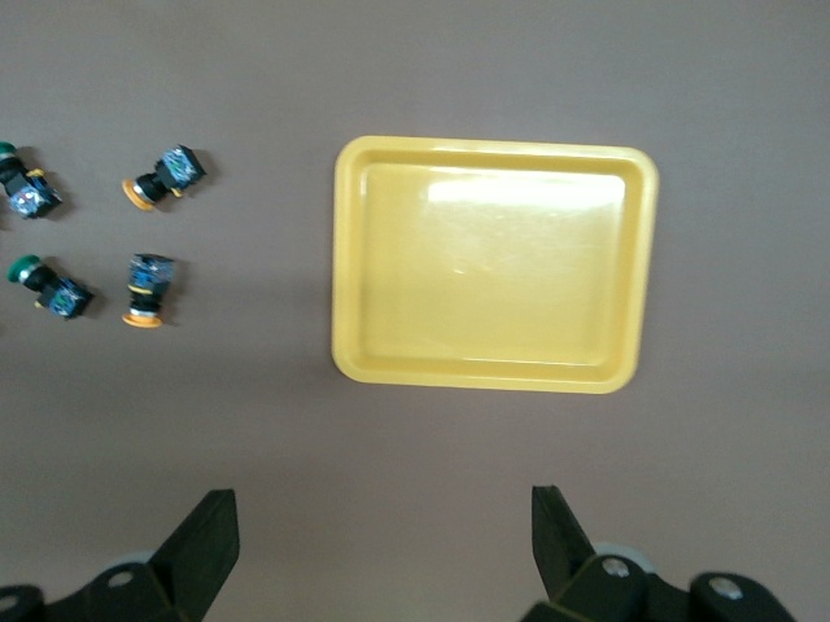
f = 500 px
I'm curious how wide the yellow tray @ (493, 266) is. Somewhere near 334mm.
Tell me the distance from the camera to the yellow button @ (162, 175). 527mm from the camera.
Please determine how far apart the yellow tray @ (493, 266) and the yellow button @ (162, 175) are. The distance is about 368mm.
